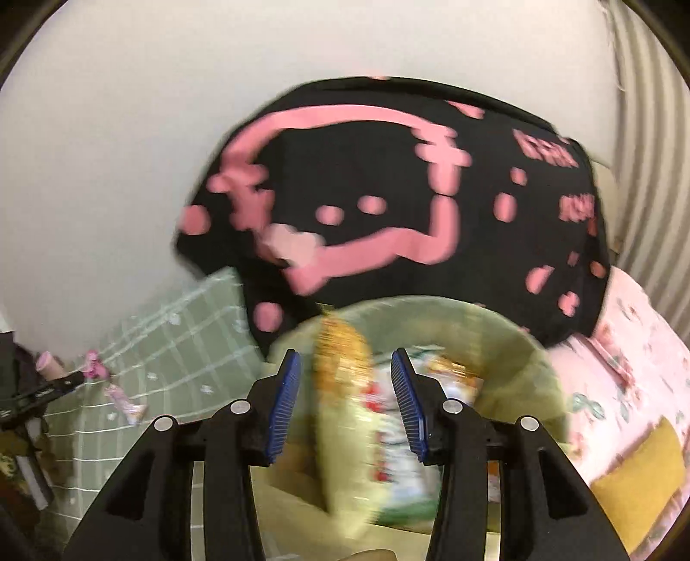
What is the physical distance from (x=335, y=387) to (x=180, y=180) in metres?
0.311

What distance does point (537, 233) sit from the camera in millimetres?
383

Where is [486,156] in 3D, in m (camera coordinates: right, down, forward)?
(0.196, -0.184, 0.299)

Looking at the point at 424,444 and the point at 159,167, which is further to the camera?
the point at 159,167

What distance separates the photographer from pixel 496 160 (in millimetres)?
306

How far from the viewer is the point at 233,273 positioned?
1.110 ft

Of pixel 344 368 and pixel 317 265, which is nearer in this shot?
pixel 344 368

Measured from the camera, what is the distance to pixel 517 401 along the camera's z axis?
16.6 centimetres

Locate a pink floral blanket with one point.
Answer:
(625, 345)

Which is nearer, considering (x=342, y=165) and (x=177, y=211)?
(x=342, y=165)

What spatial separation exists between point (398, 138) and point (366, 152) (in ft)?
0.148

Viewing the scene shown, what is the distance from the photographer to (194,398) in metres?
0.290

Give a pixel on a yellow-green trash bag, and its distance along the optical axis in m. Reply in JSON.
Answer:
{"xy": [518, 371], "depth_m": 0.172}

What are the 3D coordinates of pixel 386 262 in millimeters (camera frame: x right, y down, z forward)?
(44, -30, 285)

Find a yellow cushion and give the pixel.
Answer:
(638, 488)

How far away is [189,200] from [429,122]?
321 mm

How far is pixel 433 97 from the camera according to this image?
305mm

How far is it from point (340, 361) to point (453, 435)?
11.9 cm

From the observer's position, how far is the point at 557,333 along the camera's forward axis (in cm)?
54.7

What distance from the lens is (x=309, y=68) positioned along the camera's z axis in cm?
25.8
